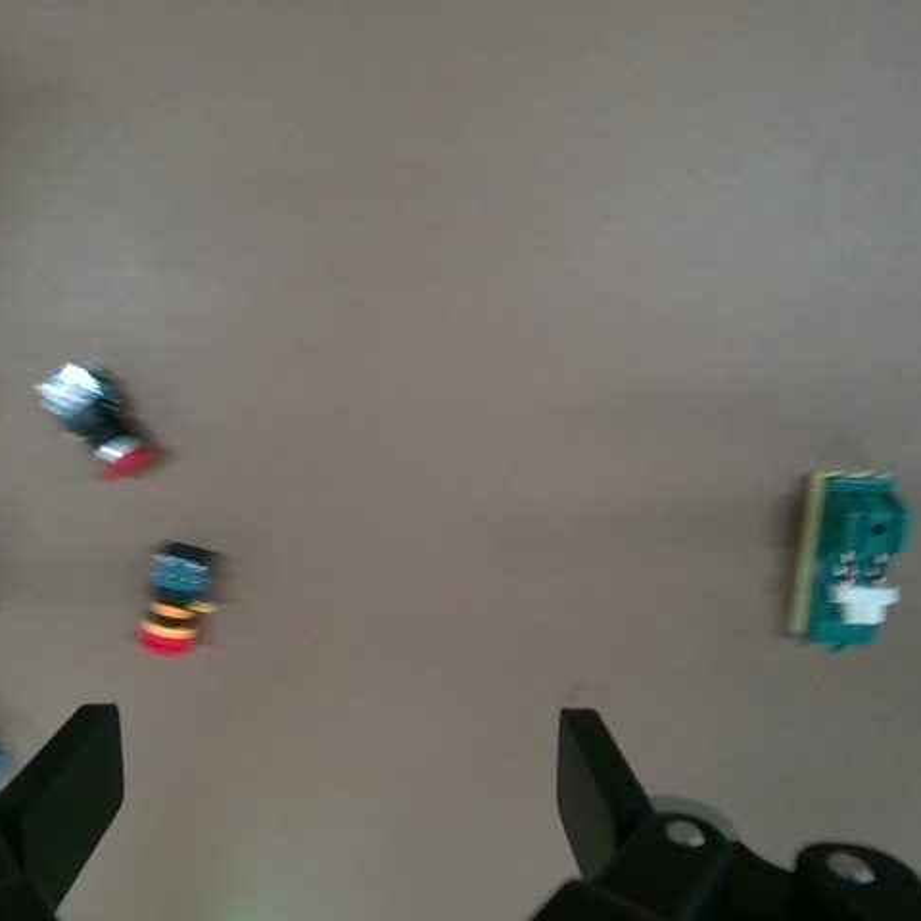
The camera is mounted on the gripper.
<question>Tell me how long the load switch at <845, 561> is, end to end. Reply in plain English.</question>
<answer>I'd say 126 mm.</answer>
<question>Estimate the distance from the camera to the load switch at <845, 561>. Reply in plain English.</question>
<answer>Looks like 496 mm.</answer>
